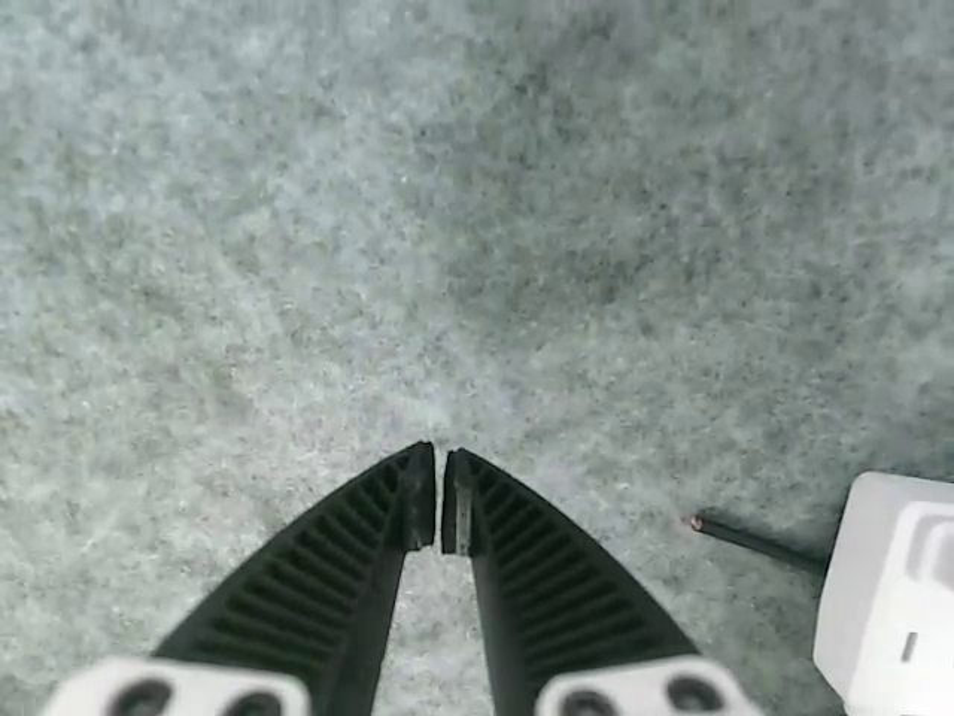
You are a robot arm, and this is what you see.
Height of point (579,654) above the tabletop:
7 centimeters
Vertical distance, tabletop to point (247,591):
7 centimeters
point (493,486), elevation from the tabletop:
4 centimeters
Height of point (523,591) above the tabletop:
6 centimeters
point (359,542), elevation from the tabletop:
5 centimeters
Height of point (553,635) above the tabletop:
7 centimeters
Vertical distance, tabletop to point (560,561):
6 centimeters
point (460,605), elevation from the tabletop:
0 centimeters
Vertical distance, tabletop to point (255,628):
7 centimeters
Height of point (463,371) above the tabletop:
0 centimeters
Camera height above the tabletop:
14 centimeters
